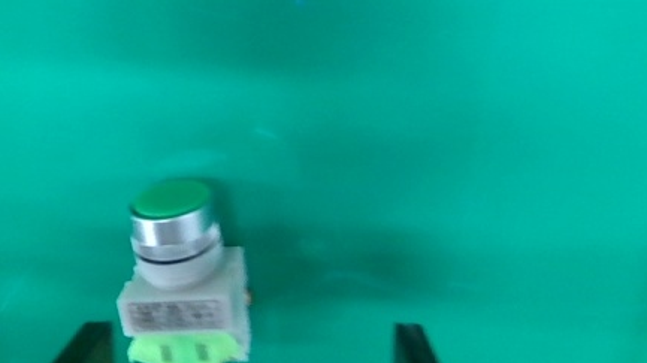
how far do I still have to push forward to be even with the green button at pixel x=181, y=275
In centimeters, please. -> 2 centimeters.
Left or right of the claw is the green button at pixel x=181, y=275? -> Left.
